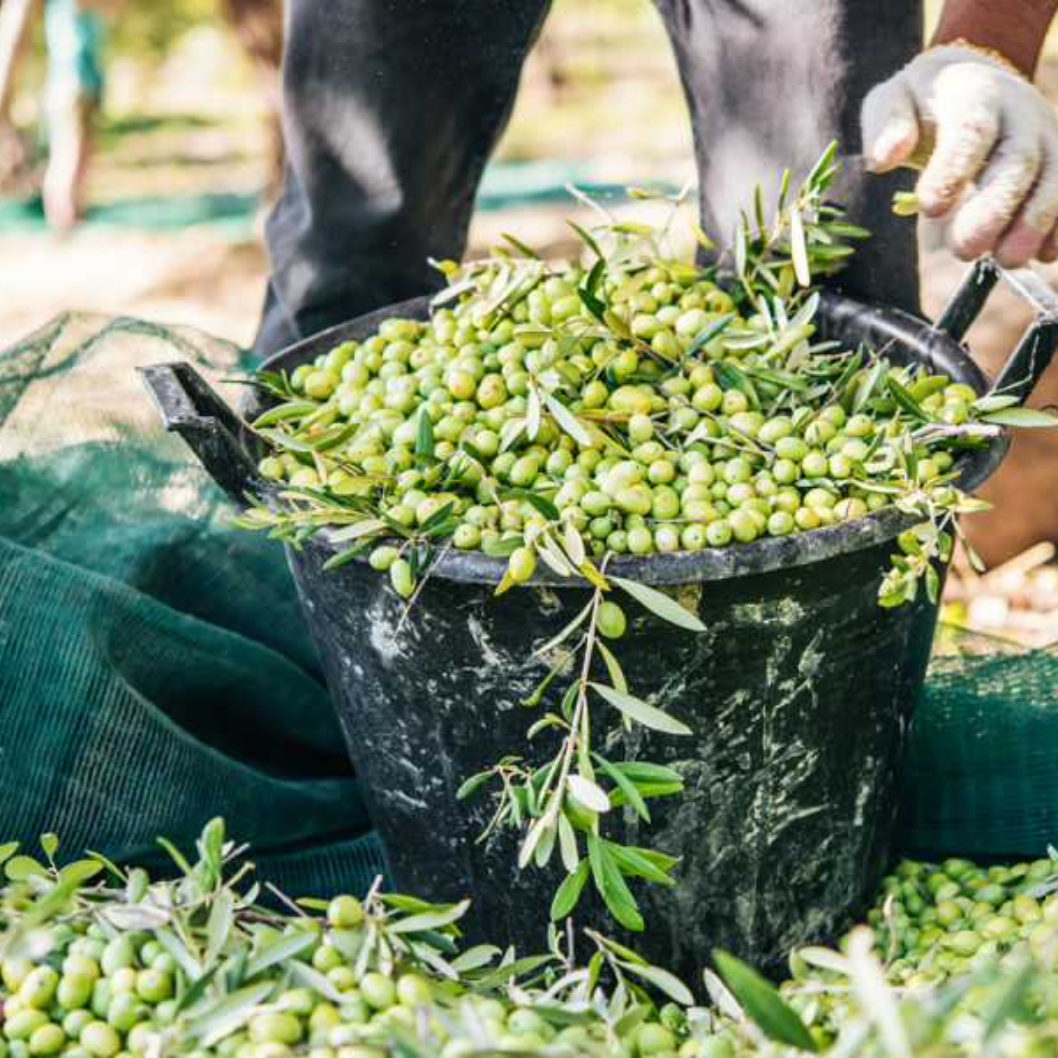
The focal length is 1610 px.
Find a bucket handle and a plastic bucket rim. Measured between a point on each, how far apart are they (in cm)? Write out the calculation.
Bucket handle: at (1035, 334), depth ≈ 88.0 cm
Plastic bucket rim: at (704, 556), depth ≈ 78.1 cm
Offset in the image plane ≈ 22.3 cm
Depth offset = 88.0 - 78.1 = 9.9 cm
Distance = √(offset in the image plane² + depth offset²) = √(22.3² + 9.9²) = 24.4 cm
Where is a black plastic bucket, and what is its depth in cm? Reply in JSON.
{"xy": [734, 681], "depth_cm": 84.5}
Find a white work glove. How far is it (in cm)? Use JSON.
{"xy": [979, 154], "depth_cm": 84.3}
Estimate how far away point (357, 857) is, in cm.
109.2
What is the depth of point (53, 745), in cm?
98.0
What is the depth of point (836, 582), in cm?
83.9
